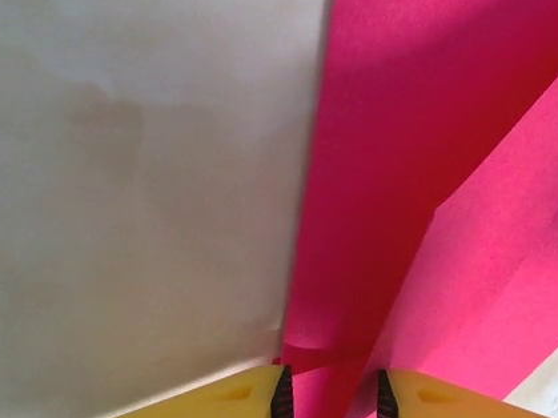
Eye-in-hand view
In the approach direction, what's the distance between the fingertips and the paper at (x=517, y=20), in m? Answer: 0.031 m
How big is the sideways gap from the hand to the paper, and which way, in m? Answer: right 0.033 m
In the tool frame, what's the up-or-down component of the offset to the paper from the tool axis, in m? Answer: up 0.060 m
